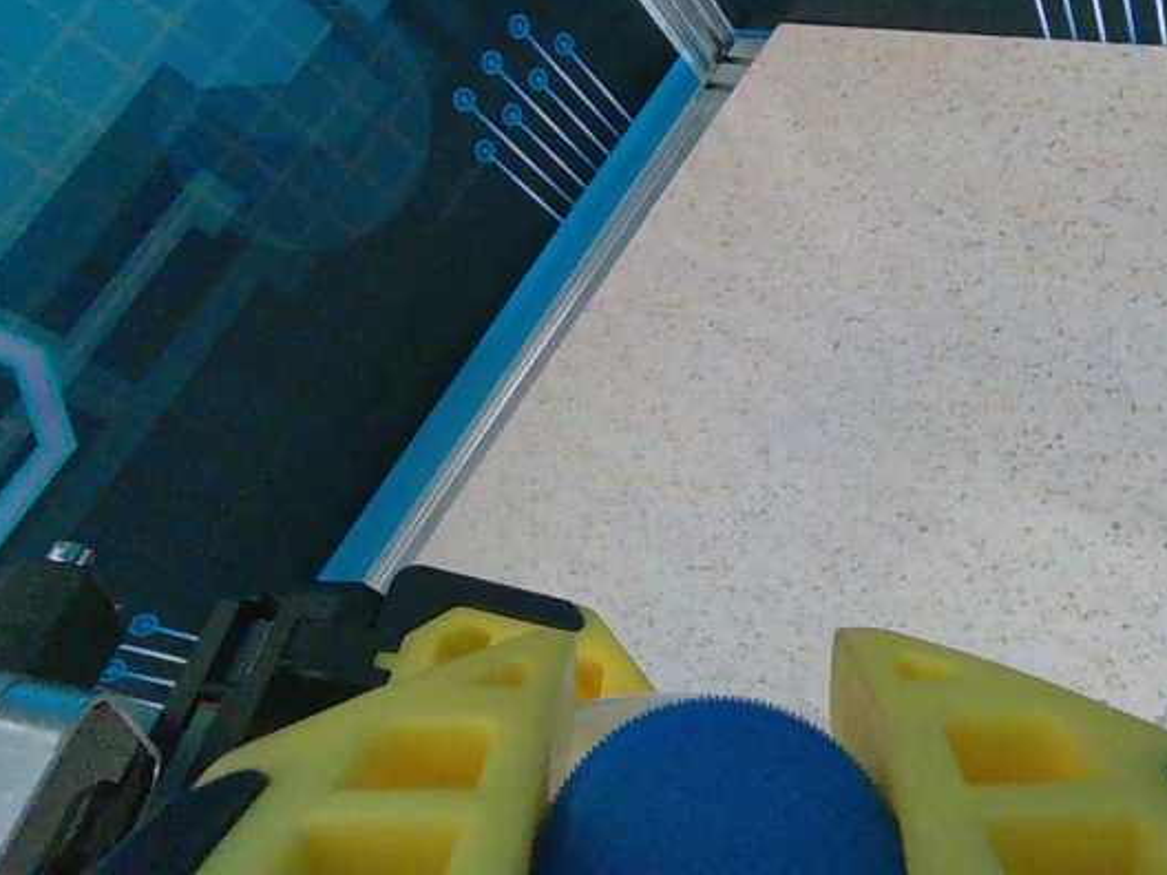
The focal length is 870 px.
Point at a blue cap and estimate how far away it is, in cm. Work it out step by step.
Pixel: (721, 796)
Endpoints: (562, 786), (874, 786)
Apparent size = 874 - 562 = 312 px
Physical size: about 2.4 cm
Depth = focal length * physical size / apparent size = 870 * 2.4 / 312 = 6.7 cm
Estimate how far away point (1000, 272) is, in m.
0.49
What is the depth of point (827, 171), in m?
0.60
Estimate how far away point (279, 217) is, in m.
0.59
